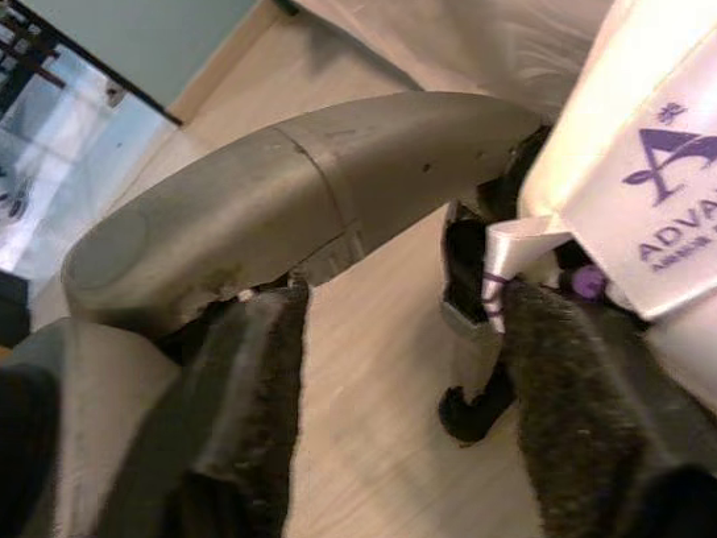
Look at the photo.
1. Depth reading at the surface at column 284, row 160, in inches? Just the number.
11.5
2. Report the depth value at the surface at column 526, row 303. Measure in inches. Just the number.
3.5
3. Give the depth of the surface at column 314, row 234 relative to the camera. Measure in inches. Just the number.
11.9
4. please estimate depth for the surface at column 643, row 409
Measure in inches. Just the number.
2.5
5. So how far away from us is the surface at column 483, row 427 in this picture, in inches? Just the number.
26.2
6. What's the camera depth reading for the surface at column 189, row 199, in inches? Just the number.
11.0
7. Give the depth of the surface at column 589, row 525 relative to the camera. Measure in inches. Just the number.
2.7
